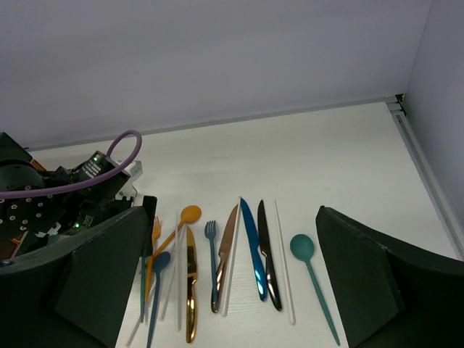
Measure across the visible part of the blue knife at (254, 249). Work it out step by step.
True size ≈ 19.7 cm
Endpoints: (245, 201), (265, 299)
Apparent size = sqrt((265 - 245)^2 + (299 - 201)^2) = 100 px
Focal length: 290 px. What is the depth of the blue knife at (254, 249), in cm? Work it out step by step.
Depth = focal length * true size / apparent size = 290 * 19.7 / 100 = 57.1 cm
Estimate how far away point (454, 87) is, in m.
0.498
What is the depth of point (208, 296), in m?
0.497
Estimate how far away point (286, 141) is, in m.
0.685
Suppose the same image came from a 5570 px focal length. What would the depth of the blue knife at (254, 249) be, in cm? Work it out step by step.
Depth = focal length * true size / apparent size = 5570 * 19.7 / 100 = 1097.3 cm
